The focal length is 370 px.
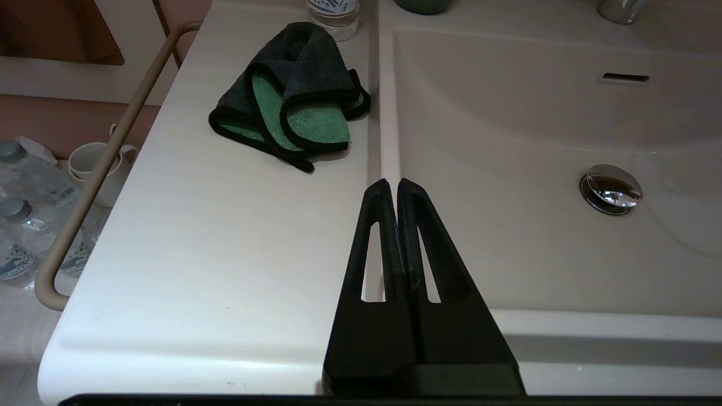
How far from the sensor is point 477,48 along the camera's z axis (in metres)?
0.43

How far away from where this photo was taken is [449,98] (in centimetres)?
46.3

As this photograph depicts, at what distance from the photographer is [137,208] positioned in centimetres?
30.6

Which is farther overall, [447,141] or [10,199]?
[10,199]

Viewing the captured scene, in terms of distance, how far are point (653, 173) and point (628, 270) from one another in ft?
0.55

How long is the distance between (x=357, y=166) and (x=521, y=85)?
0.822 ft

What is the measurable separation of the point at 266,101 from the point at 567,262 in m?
0.35

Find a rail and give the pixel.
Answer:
(102, 163)

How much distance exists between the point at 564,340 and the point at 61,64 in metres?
0.79

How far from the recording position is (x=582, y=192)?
1.424 ft

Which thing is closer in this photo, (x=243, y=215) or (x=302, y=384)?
(x=302, y=384)

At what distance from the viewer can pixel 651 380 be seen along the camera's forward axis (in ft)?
0.84

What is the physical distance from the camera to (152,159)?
1.095ft

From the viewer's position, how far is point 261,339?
0.26m

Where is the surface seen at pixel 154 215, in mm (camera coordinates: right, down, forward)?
(-173, 6, 305)

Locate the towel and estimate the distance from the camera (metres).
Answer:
(294, 96), 0.340 metres

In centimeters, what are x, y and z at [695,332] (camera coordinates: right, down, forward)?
(20.8, 7.8, 22.3)

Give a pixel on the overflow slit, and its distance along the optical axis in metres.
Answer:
[623,77], 0.443 metres

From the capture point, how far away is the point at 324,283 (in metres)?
0.29

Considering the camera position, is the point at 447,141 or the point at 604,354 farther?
the point at 447,141
